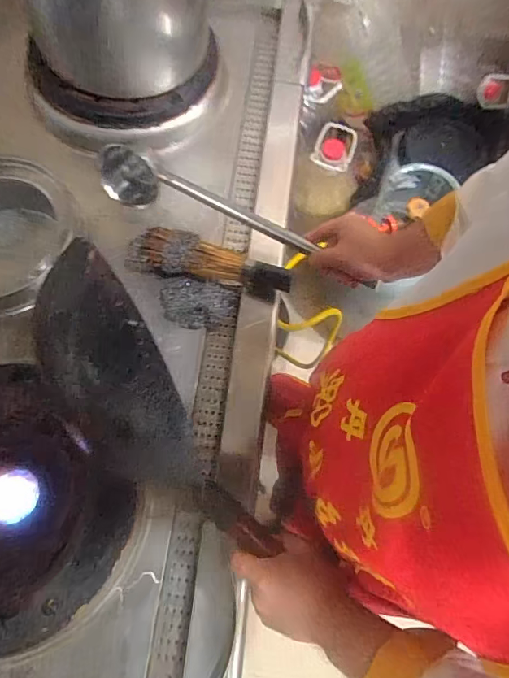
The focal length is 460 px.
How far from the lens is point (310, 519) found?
0.604m

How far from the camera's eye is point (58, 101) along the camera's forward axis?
0.921 m

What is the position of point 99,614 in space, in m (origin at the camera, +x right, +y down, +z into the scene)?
(-0.236, 0.420, 0.699)

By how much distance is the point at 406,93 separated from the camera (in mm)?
1412

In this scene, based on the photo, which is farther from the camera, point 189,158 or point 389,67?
point 389,67

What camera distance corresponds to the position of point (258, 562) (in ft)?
1.666

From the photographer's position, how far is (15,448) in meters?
0.775

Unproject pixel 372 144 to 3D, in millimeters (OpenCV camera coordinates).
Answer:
(379, -624, 1468)

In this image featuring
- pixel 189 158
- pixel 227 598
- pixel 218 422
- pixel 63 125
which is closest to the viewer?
pixel 227 598

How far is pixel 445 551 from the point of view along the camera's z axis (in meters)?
0.275

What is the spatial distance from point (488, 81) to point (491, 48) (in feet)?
0.359

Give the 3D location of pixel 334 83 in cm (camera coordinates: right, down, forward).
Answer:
(24.9, -79.5, 142.4)

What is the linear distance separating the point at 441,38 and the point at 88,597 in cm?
162.1

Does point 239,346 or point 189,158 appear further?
point 239,346

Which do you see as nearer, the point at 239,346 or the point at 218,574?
the point at 218,574

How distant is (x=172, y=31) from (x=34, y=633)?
1.177 meters

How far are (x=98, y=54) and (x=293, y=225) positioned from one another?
30.55 inches

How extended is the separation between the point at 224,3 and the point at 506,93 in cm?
84.7

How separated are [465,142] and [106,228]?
111.2 cm

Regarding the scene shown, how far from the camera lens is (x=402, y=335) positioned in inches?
14.82

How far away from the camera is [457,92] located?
4.621ft

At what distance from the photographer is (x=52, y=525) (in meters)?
0.767

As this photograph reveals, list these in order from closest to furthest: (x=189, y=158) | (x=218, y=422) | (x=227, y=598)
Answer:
1. (x=227, y=598)
2. (x=218, y=422)
3. (x=189, y=158)
